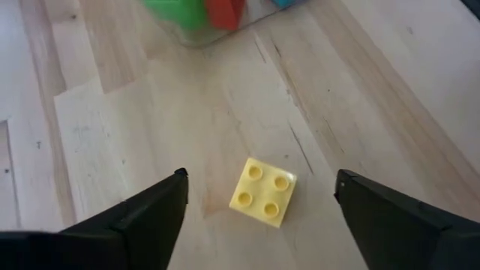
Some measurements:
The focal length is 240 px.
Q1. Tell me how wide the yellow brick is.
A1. Around 0.03 metres across.

